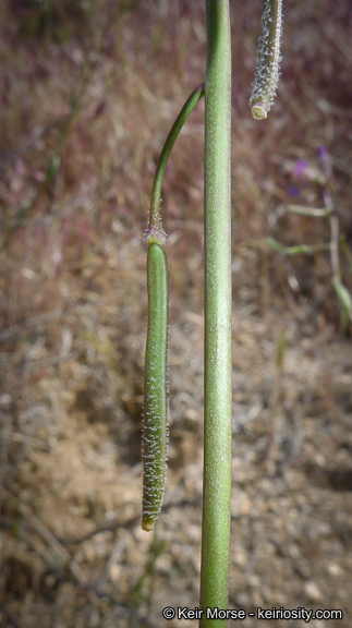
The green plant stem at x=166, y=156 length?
13 millimetres
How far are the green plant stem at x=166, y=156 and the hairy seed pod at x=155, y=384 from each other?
19 millimetres
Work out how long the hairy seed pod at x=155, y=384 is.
23 millimetres
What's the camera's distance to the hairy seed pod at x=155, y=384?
58 millimetres
